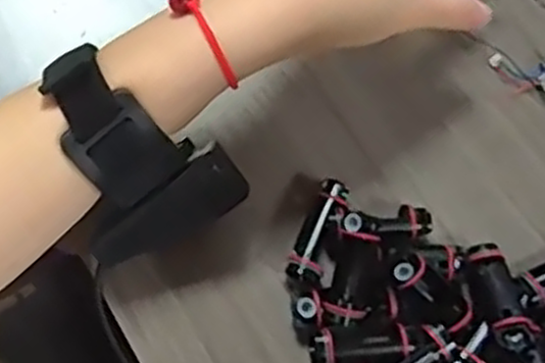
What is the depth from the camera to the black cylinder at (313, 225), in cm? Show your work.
Edges: (337, 181), (298, 283)
Actual size across the line of sight ≈ 5.2 cm
Size in the image = √((337 − 298)² + (283 − 181)²) = 109 px
Focal length ≈ 780 px
Distance = focal length × actual size / size in the image = 780 × 5.2 / 109 = 37.2 cm
